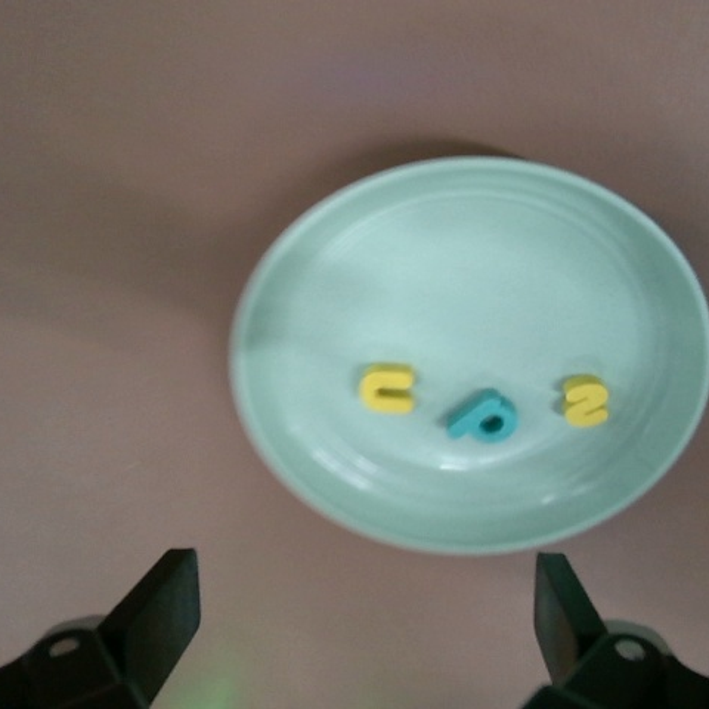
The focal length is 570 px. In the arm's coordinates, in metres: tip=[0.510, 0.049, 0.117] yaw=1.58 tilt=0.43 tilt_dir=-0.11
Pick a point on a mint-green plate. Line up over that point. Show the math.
Mint-green plate: at (499, 273)
Spot straight below the gripper: (396, 361)
Gap right in the image ≈ 0.044 m
Gap up in the image ≈ 0.043 m
Image right, in the arm's axes = (cos(yaw), sin(yaw)) = (cos(1.58), sin(1.58)) = (-0.009, 1.000)
Image up, in the arm's axes = (-sin(yaw), cos(yaw)) = (-1.000, -0.009)
Move = gap right × image right + gap up × image up = 0.044 × (-0.009, 1.000) + 0.043 × (-1.000, -0.009) = (-0.043, 0.044) m
New position = tip + move = (0.510, 0.049) + (-0.043, 0.044) = (0.467, 0.093) m
Distance to move = √((-0.043)² + 0.044²) = 0.062 m
Already lined up (within 0.02 m)? 0.062 ≥ 0.02, so no
